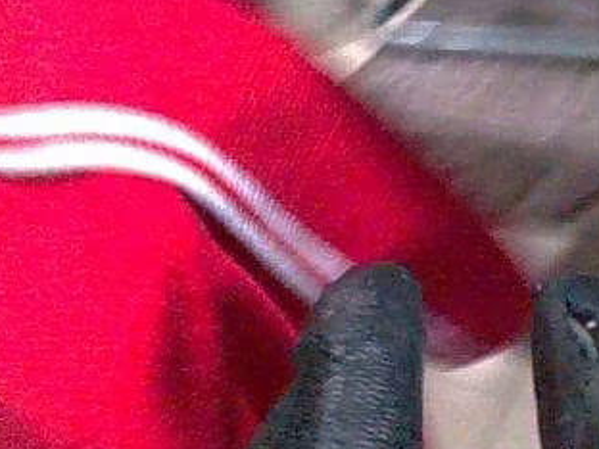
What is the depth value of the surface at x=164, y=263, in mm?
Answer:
121
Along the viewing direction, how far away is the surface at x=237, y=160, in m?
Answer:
0.121
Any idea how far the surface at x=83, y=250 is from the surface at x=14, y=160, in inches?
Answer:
0.7
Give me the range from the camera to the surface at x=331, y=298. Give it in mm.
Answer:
85
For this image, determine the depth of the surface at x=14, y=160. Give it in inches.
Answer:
5.1
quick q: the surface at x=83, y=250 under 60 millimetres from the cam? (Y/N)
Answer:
N
